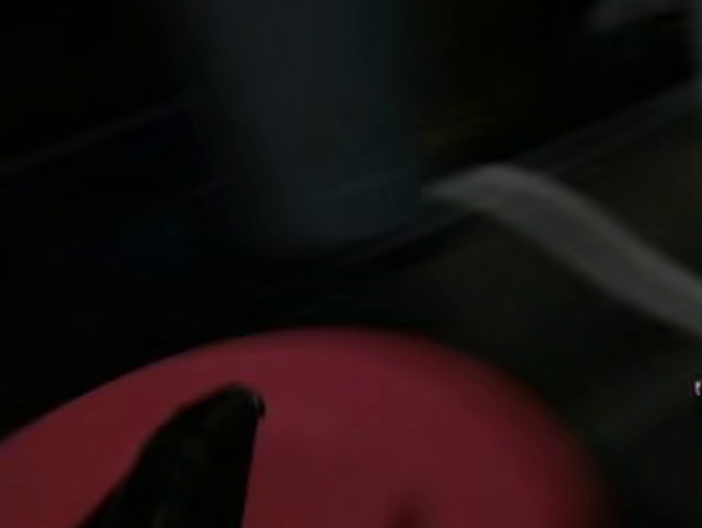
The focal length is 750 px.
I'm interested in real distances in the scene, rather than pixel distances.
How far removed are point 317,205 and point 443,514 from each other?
191 millimetres

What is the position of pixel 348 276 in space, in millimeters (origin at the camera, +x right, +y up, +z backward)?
(-1, -6, -358)

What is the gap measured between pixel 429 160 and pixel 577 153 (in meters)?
0.12

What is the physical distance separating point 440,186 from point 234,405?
270mm

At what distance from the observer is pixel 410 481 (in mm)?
212

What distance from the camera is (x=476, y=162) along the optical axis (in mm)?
367

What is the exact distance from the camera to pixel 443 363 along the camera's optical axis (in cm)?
23.5

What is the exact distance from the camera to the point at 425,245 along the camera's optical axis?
0.36 m

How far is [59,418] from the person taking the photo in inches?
10.56

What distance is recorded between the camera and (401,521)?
204mm

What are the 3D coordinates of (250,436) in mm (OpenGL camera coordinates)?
(-13, -23, -101)

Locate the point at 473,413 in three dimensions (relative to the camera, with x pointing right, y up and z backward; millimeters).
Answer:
(36, -44, -215)

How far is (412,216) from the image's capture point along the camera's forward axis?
0.36 m

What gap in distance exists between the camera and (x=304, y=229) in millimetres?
375

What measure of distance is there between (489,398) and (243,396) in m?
0.13

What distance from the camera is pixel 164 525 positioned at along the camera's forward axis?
7.5 cm
